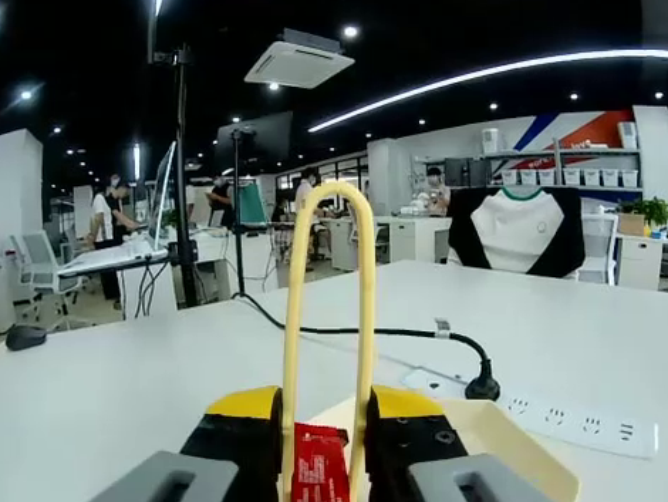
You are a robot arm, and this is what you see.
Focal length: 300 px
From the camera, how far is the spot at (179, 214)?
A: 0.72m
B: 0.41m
A
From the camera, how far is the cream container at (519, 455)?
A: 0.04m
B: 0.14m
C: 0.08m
B
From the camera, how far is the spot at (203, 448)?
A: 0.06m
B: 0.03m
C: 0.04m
A
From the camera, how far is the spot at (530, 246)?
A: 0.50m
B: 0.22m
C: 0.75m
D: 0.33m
C
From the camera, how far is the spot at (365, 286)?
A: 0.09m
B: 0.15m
A
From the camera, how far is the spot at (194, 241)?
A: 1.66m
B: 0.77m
B
